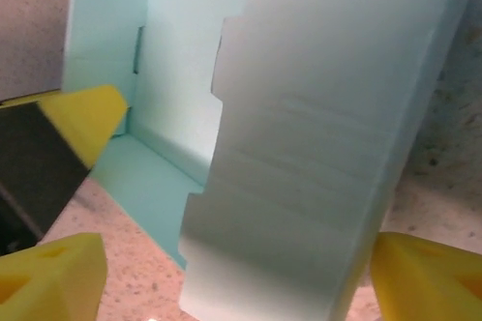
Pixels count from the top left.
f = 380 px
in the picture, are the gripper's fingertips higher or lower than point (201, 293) Higher
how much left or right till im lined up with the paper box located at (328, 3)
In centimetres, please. Right 1.6 cm
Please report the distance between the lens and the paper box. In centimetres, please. 6.7 cm
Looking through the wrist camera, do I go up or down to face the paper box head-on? Up
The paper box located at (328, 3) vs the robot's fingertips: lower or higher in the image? Higher
